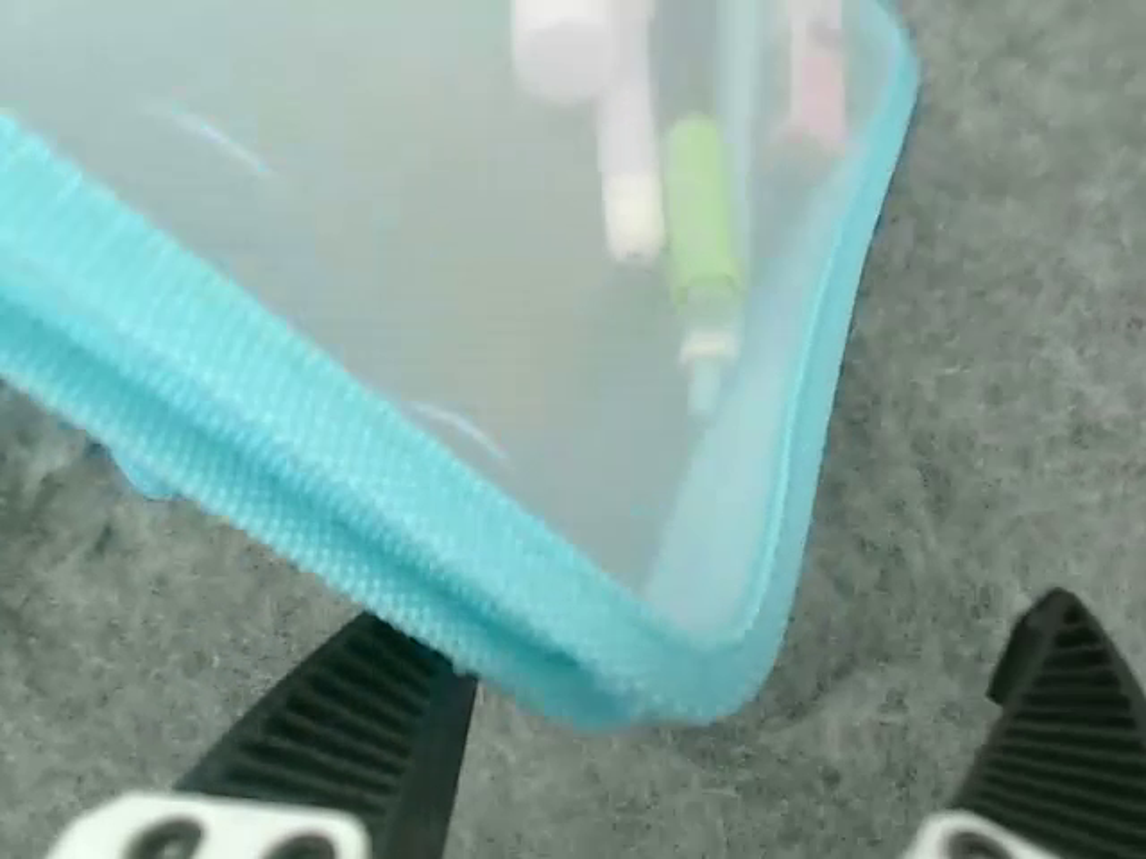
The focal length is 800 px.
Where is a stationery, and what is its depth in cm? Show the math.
Location: (701, 233)
Edge pixels: (667, 209), (733, 204)
Size in the image = √((733 - 667)² + (209 - 204)²) = 66 px
Physical size ≈ 1.5 cm
Depth = focal length × physical size / size in the image = 800 × 1.5 / 66 = 18.2 cm
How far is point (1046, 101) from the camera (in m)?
0.224
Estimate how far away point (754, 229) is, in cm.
18.6
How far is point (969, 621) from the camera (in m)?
0.209
